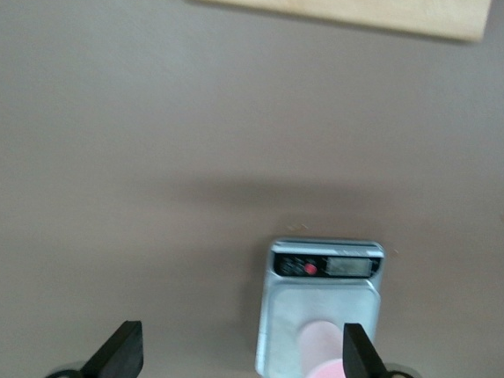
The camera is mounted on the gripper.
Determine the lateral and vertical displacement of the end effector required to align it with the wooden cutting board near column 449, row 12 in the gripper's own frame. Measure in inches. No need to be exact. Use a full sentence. Aligning the claw with the wooden cutting board near column 449, row 12 in gripper coordinates takes 8 inches to the right and 10 inches up.
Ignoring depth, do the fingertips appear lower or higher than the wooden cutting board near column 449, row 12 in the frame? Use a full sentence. In the frame, the fingertips appear lower than the wooden cutting board near column 449, row 12.
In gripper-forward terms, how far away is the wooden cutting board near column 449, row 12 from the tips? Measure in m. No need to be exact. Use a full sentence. The approach-axis offset between the TCP and the wooden cutting board near column 449, row 12 is 0.22 metres.
